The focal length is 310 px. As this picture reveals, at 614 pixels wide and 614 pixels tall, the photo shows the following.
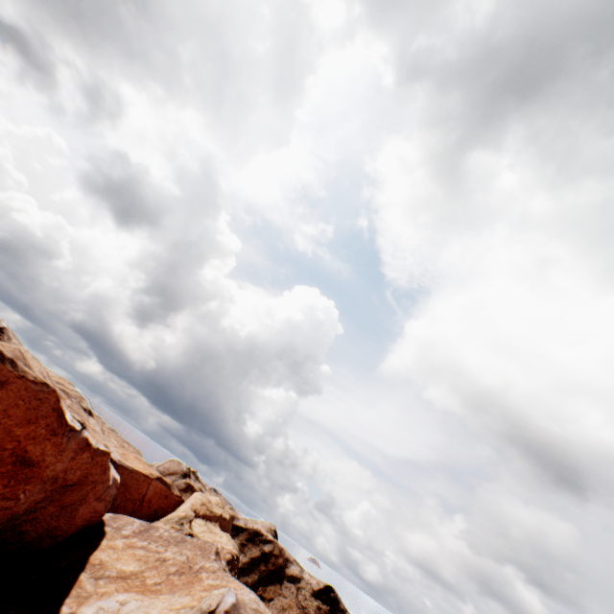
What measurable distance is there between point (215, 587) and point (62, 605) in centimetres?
799

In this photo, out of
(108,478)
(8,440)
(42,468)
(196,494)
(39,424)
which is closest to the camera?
(8,440)

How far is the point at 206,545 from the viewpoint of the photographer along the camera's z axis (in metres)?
23.2

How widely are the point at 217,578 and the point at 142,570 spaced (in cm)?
469

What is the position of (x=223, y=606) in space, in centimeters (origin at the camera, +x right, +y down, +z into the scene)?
(-412, 1471, 1506)

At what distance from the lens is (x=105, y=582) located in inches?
700

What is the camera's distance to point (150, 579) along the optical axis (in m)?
18.7

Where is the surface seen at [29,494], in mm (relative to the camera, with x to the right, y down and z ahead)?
(-13740, 9279, 15188)

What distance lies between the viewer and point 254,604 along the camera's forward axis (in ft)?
60.2

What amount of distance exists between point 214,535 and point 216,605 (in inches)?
925

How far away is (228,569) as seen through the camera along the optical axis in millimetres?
31766

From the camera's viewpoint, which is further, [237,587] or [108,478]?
[108,478]

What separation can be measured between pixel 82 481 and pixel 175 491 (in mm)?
21558

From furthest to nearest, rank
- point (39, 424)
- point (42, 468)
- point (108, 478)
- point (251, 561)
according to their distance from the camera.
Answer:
point (251, 561) → point (108, 478) → point (42, 468) → point (39, 424)

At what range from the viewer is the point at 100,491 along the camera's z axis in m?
21.4

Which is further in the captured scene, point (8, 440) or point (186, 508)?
point (186, 508)

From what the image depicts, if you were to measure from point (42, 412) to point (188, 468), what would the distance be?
4887cm

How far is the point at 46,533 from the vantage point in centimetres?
1897

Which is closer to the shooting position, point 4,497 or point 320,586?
point 4,497

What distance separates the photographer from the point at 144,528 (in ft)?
77.9

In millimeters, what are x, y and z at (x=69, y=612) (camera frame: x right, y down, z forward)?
(-11481, 14774, 14844)

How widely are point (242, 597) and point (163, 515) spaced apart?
22388 millimetres

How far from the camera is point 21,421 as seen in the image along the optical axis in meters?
12.7
